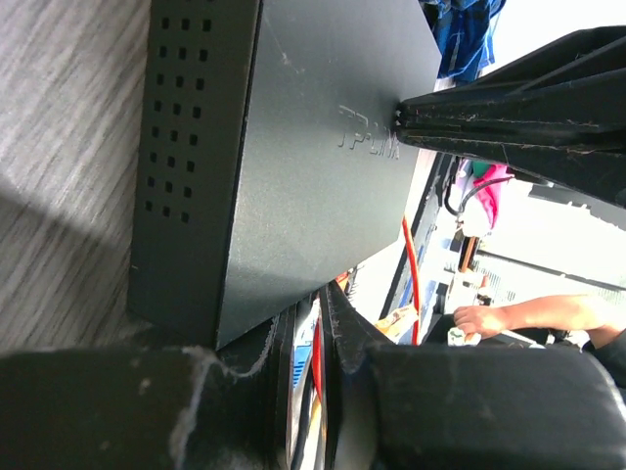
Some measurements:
In the real scene, the spot at (126, 110) and the spot at (96, 88) are separated by 0.7 centimeters, point to point.
The spot at (314, 102) appears at a camera distance of 8.6 centimeters.
The camera is separated from the spot at (138, 25) by 7.1 centimeters.
Depth-wise, of the spot at (234, 211) and the spot at (376, 258), the nearer is the spot at (234, 211).
